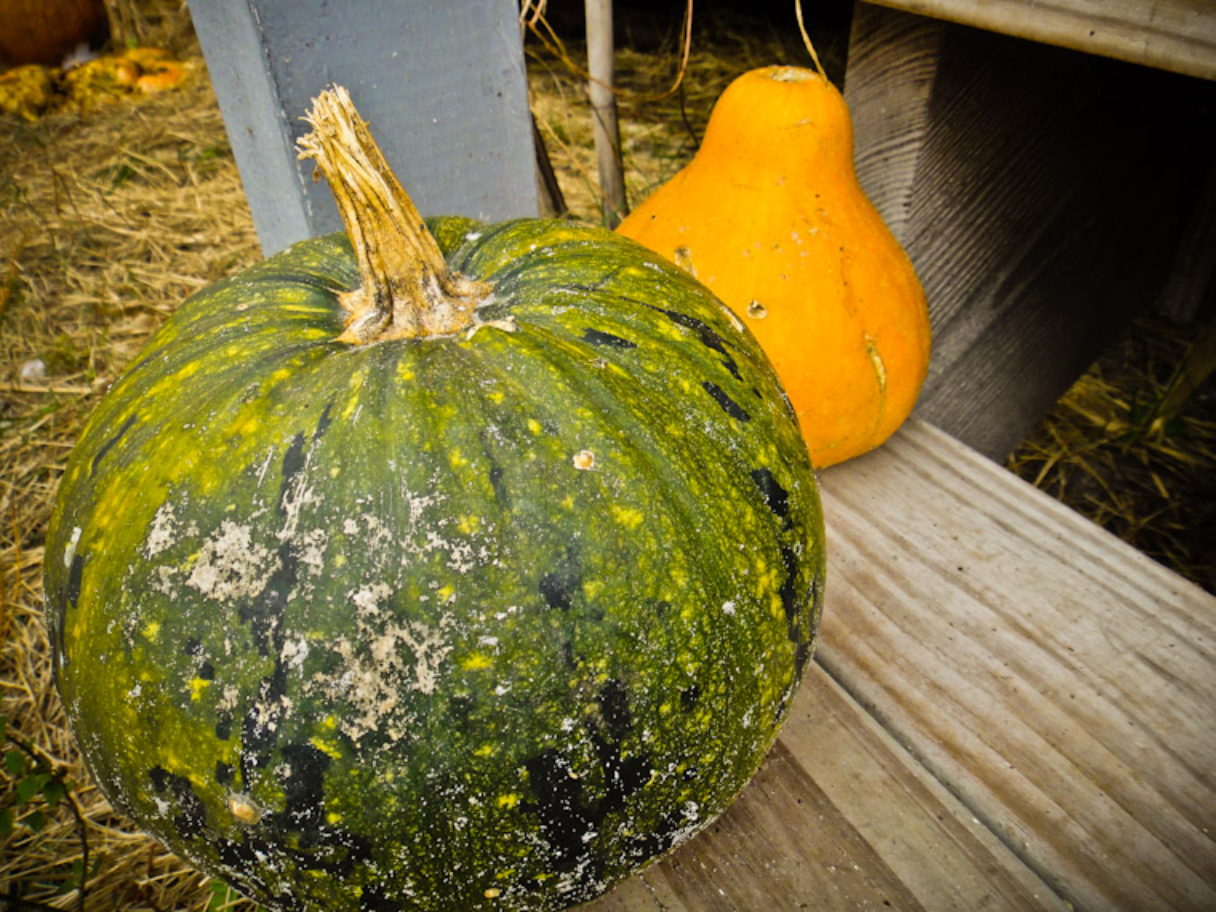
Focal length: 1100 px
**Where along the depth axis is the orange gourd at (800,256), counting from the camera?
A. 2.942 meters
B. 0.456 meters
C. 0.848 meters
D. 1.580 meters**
B

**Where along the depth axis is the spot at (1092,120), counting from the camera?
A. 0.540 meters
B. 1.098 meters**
A

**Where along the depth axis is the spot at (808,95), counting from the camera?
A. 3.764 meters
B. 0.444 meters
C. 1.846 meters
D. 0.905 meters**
B

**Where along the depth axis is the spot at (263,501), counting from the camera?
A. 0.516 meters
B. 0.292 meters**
B

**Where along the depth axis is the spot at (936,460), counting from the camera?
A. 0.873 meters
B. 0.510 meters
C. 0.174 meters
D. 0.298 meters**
B

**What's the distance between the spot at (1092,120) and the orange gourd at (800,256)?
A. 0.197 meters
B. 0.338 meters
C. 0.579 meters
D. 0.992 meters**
A

